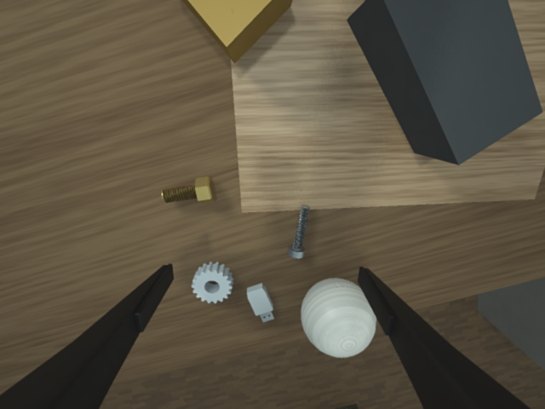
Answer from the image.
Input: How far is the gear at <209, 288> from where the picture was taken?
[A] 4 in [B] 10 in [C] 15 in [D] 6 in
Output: [B]
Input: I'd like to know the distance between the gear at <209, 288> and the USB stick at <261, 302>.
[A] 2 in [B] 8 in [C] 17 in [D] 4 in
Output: [A]
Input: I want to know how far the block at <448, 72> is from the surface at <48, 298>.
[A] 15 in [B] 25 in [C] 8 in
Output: [A]
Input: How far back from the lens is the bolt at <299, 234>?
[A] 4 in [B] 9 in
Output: [B]
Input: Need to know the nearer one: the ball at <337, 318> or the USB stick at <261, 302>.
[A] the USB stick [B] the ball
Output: [B]
